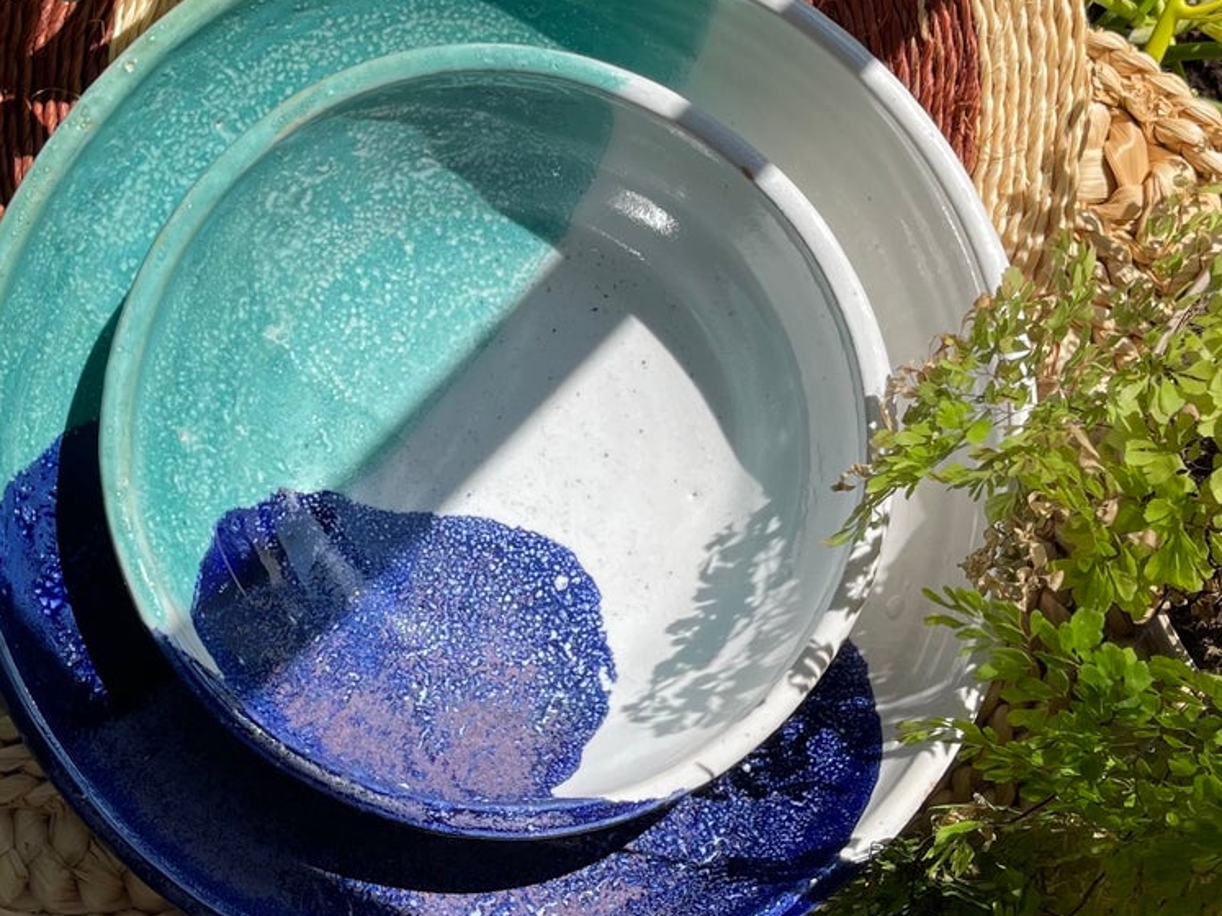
Need depth of the small ceramic bowl seen at (493, 437) from the camera. [centimetres] Answer in JSON.

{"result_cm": 77.1}

What is the distance between the camera and the blue abstract pottery bowl seen at (84, 594) (centimetres)? Answer in JSON.

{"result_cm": 73.3}

Estimate the distance from the camera to the surface at (1087, 689). [centimetres] Answer in JSON.

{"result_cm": 66.2}

How far away from the viewer does the surface at (722, 720) sit (centimetres)? Answer in JSON.

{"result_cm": 73.1}

Give me the range from the camera to the surface at (907, 164). [centimetres] Answer in JSON.

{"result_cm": 75.3}

Tell me how far into the scene the surface at (295, 220) sits, measured from the camera. [centimetres] Answer in JSON.

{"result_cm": 76.1}

